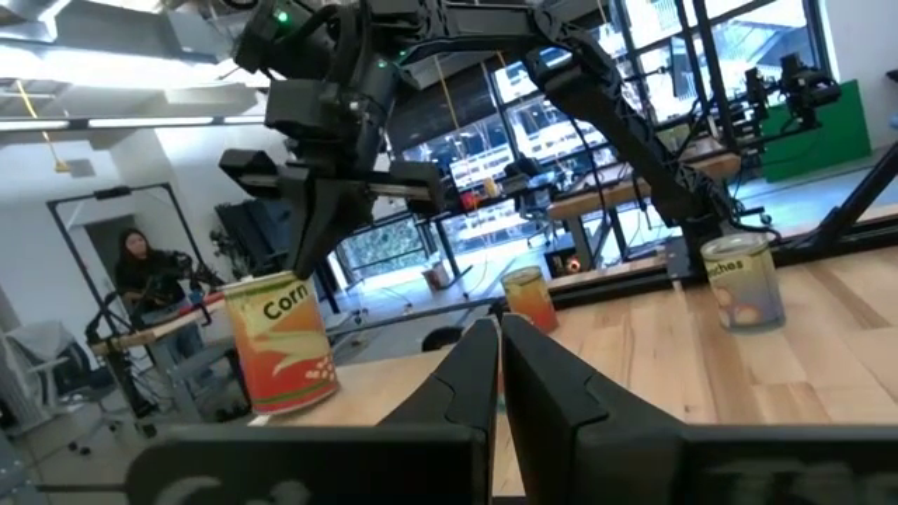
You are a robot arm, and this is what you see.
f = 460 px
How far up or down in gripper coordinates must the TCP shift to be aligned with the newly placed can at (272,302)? Shift 89 mm down.
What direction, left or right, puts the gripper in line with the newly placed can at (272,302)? For the newly placed can at (272,302), it's left.
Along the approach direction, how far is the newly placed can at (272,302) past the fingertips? I'd say 204 mm.
